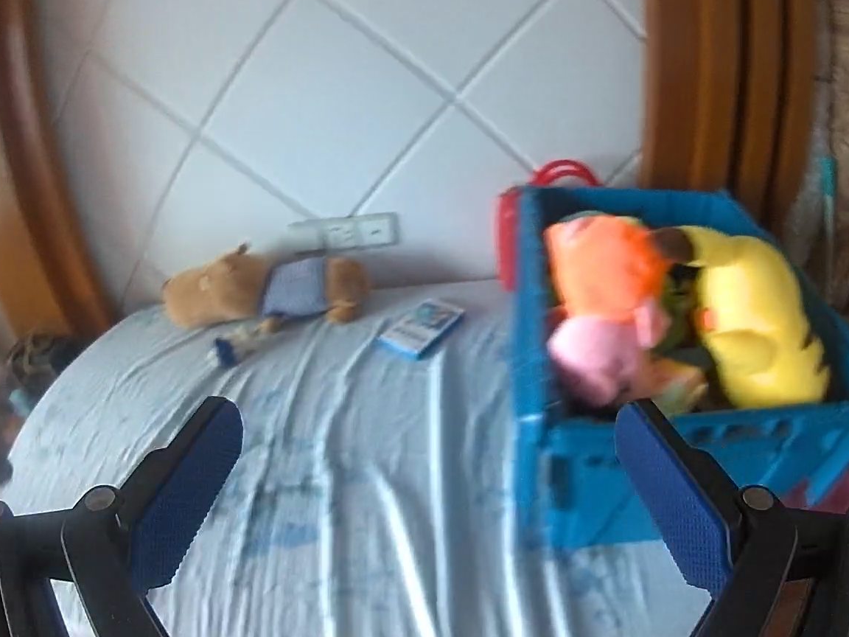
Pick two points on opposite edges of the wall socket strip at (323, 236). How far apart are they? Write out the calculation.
Actual size ≈ 29.7 cm
Endpoints: (281, 240), (398, 229)
Size in the image = √((398 - 281)² + (240 - 229)²) = 118 px
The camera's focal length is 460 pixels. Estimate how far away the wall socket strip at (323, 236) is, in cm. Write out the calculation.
Distance = focal length · actual size / size in the image = 460 · 29.7 / 118 = 115.8 cm
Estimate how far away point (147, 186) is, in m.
1.006
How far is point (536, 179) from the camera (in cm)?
98.7
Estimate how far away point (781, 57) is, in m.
0.761
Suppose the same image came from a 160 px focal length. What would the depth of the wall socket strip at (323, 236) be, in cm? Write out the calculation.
Distance = focal length · actual size / size in the image = 160 · 29.7 / 118 = 40.3 cm
